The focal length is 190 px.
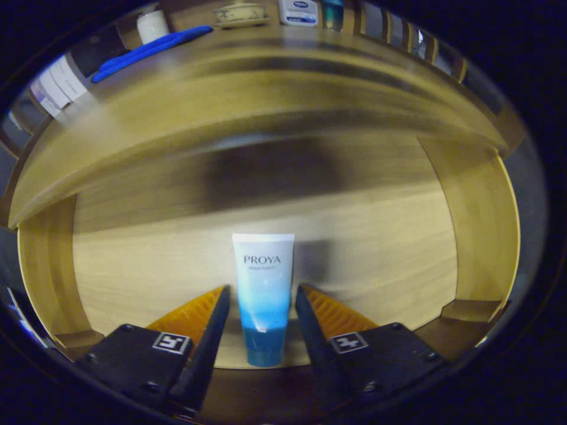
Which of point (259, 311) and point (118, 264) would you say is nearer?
point (259, 311)

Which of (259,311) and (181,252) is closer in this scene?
(259,311)

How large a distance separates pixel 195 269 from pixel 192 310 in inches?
1.58

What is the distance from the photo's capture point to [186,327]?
7.0cm

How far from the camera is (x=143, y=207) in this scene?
0.441ft

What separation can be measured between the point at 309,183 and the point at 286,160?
0.029 metres

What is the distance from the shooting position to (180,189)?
140 mm

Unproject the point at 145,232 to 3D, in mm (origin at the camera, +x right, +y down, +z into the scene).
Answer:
(-116, 19, 129)

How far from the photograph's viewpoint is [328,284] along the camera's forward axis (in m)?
0.126

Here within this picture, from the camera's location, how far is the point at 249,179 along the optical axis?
0.145 meters

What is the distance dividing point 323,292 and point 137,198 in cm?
18.4

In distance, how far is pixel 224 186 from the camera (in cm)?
14.2

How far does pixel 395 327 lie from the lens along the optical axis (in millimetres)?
65

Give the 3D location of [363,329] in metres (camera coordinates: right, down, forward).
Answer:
(0.044, 0.069, 0.074)

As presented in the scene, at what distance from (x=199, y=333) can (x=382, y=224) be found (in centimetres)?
15.1

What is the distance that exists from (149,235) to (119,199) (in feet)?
0.216

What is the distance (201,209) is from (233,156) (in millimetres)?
58

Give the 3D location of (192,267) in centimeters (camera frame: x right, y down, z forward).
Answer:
(-6.6, 4.7, 12.4)

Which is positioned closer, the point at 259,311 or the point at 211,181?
the point at 259,311

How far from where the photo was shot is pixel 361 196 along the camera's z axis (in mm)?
145

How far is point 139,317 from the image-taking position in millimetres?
108
